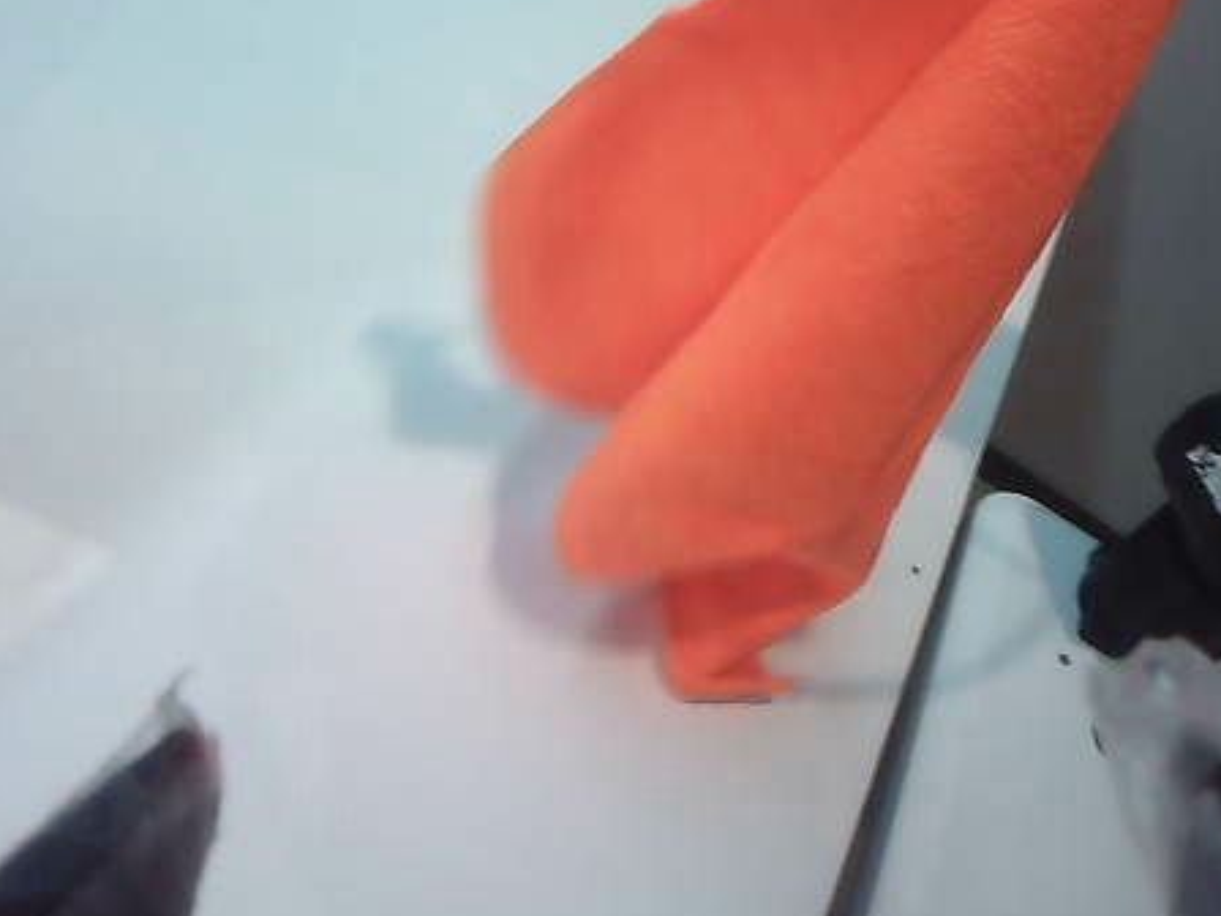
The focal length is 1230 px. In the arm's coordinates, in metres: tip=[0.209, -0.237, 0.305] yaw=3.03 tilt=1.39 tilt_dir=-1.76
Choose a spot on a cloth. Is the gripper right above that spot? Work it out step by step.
Cloth: pixel (827, 230)
Spot straight below the gripper: below the picture
Error right in the picture ≈ 0.042 m
Error up in the picture ≈ 0.164 m
Picture right, in the arm's axes = (cos(yaw), sin(yaw)) = (cos(3.03), sin(3.03)) = (-0.994, 0.111)
Picture up, in the arm's axes = (-sin(yaw), cos(yaw)) = (-0.111, -0.994)
Move = error right · picture right + error up · picture up = 0.042 · (-0.994, 0.111) + 0.164 · (-0.111, -0.994) = (-0.060, -0.158) m
Goal = tip + move = (0.209, -0.237) + (-0.060, -0.158) = (0.149, -0.395) m
Distance to move = √((-0.060)² + (-0.158)²) = 0.169 m
Lined up (within 0.02 m)? 0.169 ≥ 0.02, so no
